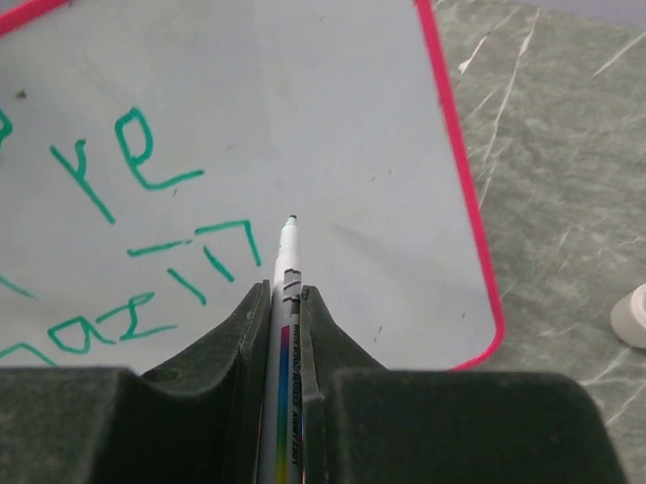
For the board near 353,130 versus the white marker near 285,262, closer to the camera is the white marker.
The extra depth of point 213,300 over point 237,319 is 4.7 inches.
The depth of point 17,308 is 8.0 inches.
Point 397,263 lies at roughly 9.5 inches from the camera.
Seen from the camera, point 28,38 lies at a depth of 6.0 inches.
